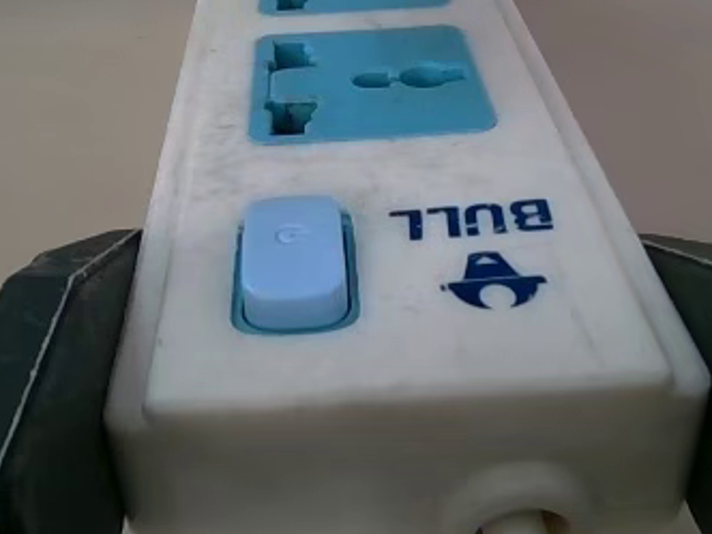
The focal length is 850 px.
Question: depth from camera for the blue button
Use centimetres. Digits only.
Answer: 8

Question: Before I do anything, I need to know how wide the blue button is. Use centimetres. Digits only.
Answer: 1

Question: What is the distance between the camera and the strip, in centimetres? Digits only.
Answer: 10

